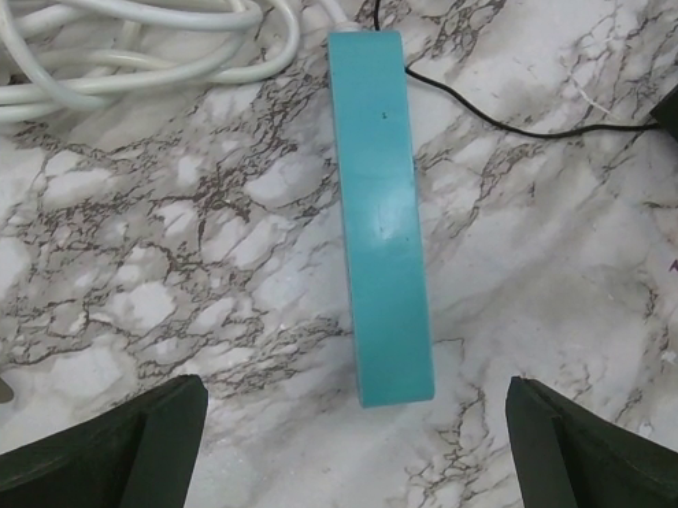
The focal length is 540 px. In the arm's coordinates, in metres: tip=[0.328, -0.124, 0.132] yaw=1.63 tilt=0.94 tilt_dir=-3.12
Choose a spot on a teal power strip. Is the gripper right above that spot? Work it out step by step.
Teal power strip: at (369, 84)
Going straight down, the gripper lands at: (353, 382)
Error right in the picture ≈ 0.006 m
Error up in the picture ≈ 0.122 m
Picture right, in the arm's axes = (cos(yaw), sin(yaw)) = (cos(1.63), sin(1.63)) = (-0.059, 0.998)
Picture up, in the arm's axes = (-sin(yaw), cos(yaw)) = (-0.998, -0.059)
Move = error right × picture right + error up × picture up = 0.006 × (-0.059, 0.998) + 0.122 × (-0.998, -0.059) = (-0.122, -0.001) m
Goal = tip + move = (0.328, -0.124) + (-0.122, -0.001) = (0.206, -0.125) m
Length of the move = √((-0.122)² + (-0.001)²) = 0.122 m
Lined up (within 0.02 m)? 0.122 ≥ 0.02, so no
